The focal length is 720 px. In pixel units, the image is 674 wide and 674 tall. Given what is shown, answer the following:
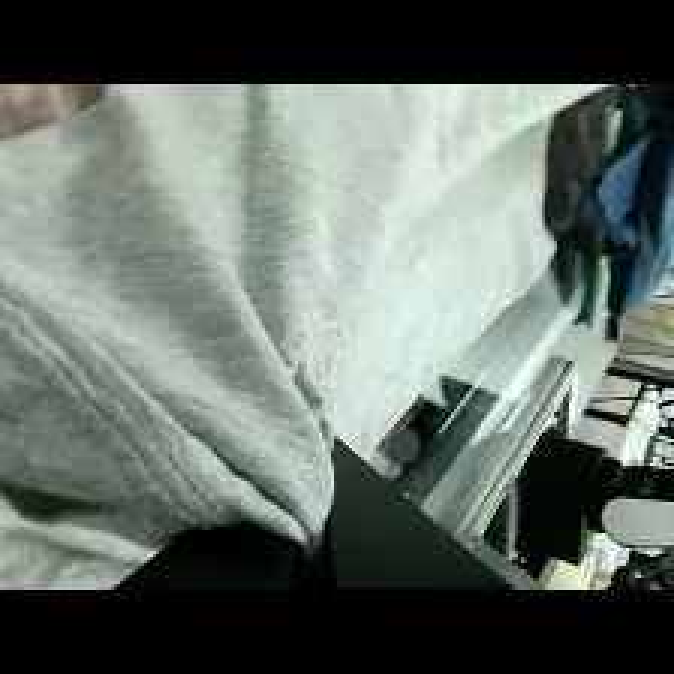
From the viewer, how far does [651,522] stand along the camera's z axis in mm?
722

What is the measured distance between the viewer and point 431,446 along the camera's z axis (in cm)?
64.1

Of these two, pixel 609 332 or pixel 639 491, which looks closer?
pixel 639 491

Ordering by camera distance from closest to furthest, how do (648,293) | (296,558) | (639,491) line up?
(296,558) < (639,491) < (648,293)

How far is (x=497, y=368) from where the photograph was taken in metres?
0.736

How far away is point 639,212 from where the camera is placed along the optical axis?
33.94 inches

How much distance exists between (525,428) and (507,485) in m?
0.085

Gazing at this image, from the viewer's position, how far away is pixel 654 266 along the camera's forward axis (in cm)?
91.7

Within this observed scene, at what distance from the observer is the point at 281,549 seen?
0.370 ft

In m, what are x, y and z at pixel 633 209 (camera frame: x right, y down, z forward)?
(0.382, -0.167, 0.864)

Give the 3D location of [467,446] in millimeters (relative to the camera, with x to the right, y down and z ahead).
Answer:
(144, 92, 677)

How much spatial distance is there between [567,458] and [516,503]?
2.90 inches

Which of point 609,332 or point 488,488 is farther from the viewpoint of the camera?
point 609,332

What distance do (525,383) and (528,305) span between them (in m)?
0.086

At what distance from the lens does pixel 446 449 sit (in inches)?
25.78

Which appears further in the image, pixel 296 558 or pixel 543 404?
pixel 543 404

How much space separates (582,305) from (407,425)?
45.0cm

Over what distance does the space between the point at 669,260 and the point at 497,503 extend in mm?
437

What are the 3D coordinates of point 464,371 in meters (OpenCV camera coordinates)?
(0.141, 0.022, 0.675)

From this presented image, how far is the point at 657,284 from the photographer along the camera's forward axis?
3.153ft

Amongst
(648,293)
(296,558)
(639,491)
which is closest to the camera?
(296,558)

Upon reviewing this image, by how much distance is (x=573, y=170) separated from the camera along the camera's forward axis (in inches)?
32.04

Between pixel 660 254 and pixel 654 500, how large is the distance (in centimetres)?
34.2
